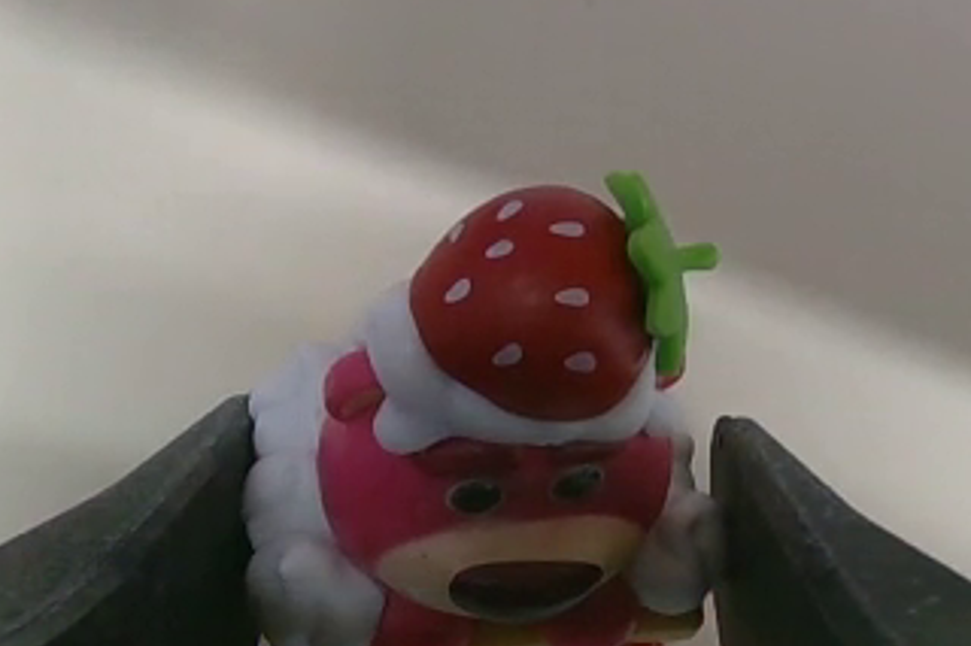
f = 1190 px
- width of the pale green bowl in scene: Not in frame
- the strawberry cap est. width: 21 millimetres
